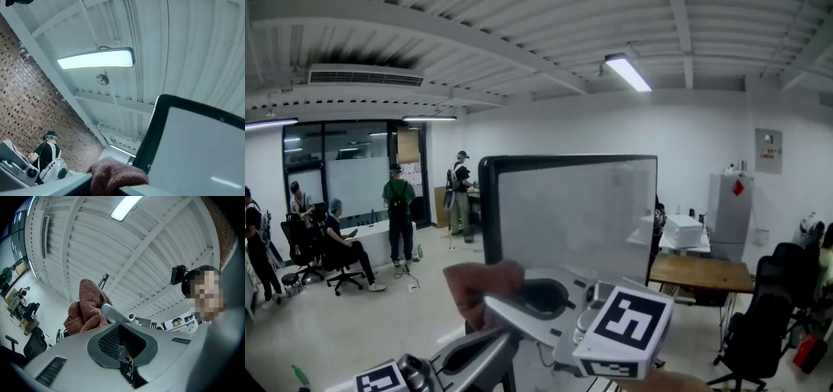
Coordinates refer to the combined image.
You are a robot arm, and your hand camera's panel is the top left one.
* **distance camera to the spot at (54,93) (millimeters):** 2006
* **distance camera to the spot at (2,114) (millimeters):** 1029
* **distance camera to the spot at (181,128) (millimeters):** 126
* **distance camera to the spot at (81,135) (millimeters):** 2975
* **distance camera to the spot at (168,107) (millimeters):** 148
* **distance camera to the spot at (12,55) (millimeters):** 1120
